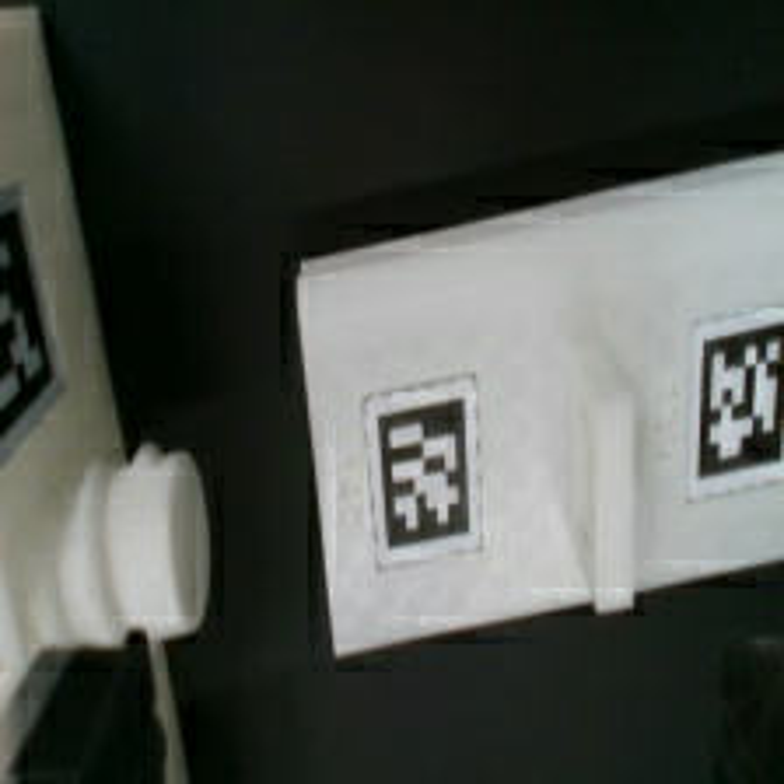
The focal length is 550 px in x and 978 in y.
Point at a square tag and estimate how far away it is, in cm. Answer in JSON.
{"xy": [421, 442], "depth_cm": 12.9}
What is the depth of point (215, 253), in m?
0.131
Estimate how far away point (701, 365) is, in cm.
12.6
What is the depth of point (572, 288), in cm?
12.3
